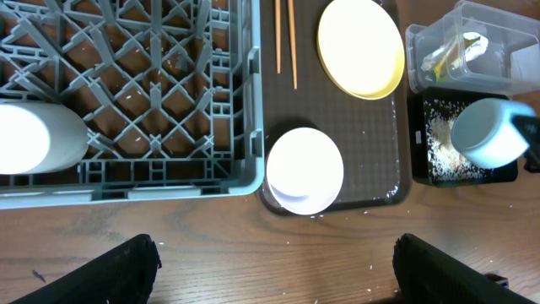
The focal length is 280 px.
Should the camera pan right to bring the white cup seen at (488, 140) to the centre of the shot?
yes
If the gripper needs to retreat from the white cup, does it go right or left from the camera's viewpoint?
left
